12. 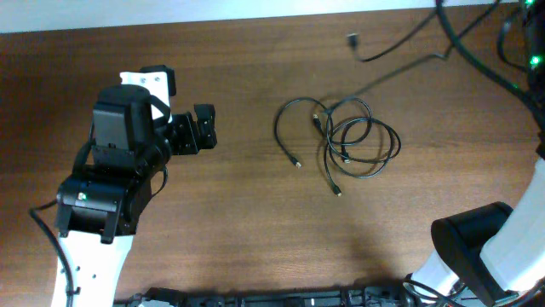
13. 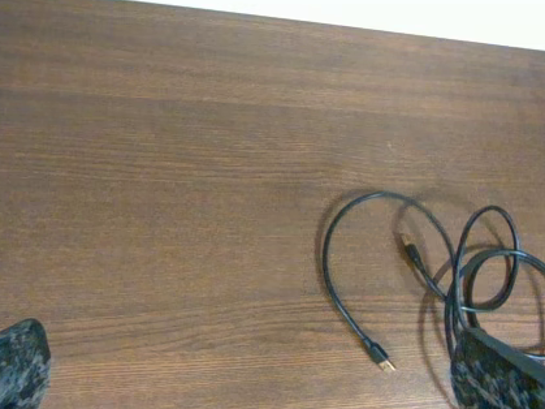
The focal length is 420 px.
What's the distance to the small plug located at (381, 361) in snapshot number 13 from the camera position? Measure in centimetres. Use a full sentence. The camera is separated from the small plug located at (381, 361) in snapshot number 13 by 42.5 centimetres.
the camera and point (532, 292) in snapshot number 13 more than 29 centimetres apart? yes
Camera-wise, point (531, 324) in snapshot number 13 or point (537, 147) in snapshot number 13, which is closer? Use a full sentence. When point (531, 324) in snapshot number 13 and point (537, 147) in snapshot number 13 are compared by distance to the camera, the closer is point (531, 324) in snapshot number 13.
